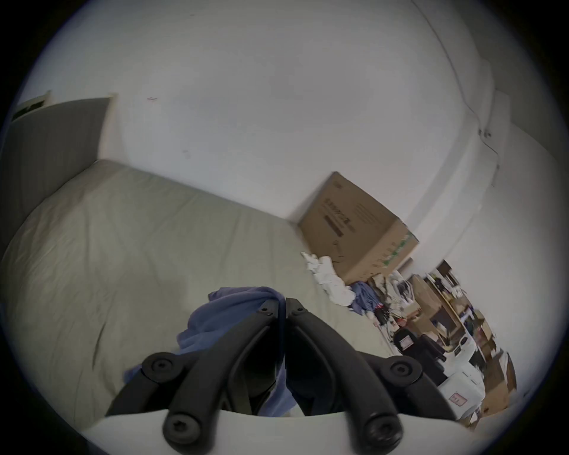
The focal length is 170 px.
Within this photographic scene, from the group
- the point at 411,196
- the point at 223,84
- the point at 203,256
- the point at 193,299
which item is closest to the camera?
the point at 193,299

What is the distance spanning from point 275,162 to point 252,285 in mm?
744

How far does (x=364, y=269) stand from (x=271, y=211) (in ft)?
2.367

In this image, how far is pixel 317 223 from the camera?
1154 millimetres

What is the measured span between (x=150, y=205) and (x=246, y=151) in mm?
594

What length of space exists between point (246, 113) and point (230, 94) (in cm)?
14.2

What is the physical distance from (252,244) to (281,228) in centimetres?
35.0

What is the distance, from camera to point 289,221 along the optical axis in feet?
4.183

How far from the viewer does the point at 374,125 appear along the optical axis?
0.974 meters

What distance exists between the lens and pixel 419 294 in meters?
1.262

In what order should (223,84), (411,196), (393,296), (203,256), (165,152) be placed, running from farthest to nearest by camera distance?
(411,196), (393,296), (165,152), (223,84), (203,256)

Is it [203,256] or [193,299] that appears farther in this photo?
[203,256]

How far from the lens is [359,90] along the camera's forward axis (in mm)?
793

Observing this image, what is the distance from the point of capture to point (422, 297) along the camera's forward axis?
123.8 cm

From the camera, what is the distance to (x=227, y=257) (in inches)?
24.16

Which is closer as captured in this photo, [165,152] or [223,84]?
[223,84]

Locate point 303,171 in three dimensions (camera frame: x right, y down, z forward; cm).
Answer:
(13.0, -37.9, 108.3)

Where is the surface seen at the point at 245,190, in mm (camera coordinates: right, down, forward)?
(-250, -244, 1037)

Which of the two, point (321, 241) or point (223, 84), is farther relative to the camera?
point (321, 241)

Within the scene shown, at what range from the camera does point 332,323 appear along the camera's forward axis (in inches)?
24.09

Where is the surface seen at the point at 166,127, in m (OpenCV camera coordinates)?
(-0.639, -0.546, 0.656)

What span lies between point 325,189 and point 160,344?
123.3cm

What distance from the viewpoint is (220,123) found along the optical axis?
75.3 cm
